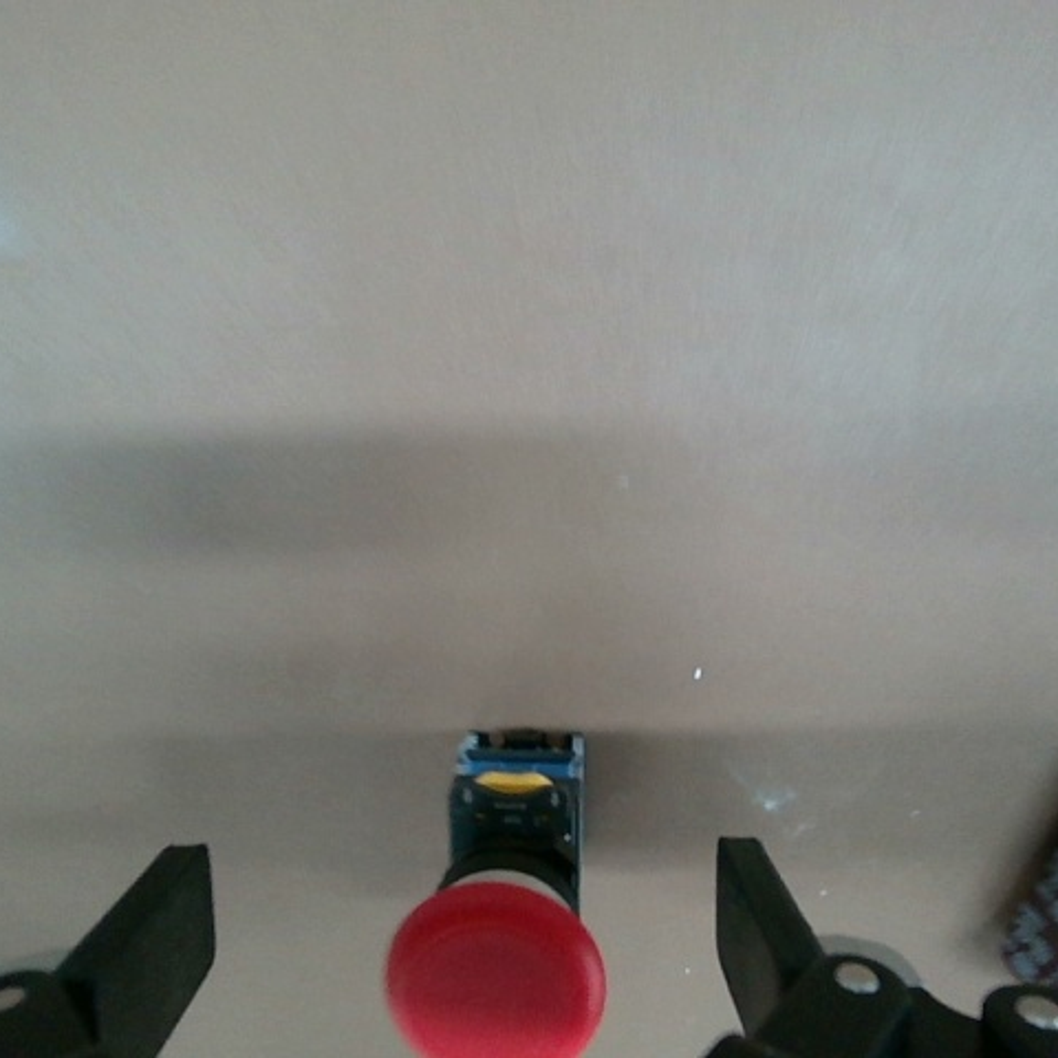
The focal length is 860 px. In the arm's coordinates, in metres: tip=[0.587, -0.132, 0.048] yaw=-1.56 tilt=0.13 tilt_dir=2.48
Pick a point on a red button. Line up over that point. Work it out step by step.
Red button: pixel (497, 984)
Spot straight below the gripper: (468, 861)
Gap right in the picture ~ 0.008 m
Gap up in the picture ~ -0.007 m
Picture right, in the arm's axes = (cos(yaw), sin(yaw)) = (cos(-1.56), sin(-1.56)) = (0.011, -1.000)
Picture up, in the arm's axes = (-sin(yaw), cos(yaw)) = (1.000, 0.011)
Move = gap right * picture right + gap up * picture up = 0.008 * (0.011, -1.000) + (-0.007) * (1.000, 0.011) = (-0.007, -0.008) m
New position = tip + move = (0.587, -0.132) + (-0.007, -0.008) = (0.580, -0.140) m
Distance to move = sqrt((-0.007)**2 + (-0.008)**2) = 0.011 m
Lined up before the move (within 0.02 m)? 0.011 < 0.02, so yes
